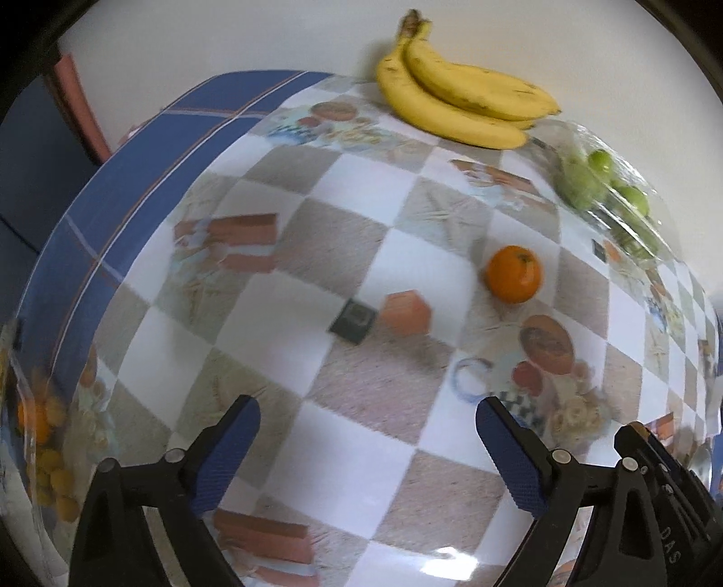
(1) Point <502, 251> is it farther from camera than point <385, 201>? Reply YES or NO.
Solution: NO
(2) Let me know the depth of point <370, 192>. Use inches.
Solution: 7.6
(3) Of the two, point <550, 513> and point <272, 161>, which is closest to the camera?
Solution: point <550, 513>
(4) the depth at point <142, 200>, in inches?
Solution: 7.5
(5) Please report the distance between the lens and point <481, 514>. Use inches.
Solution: 4.9
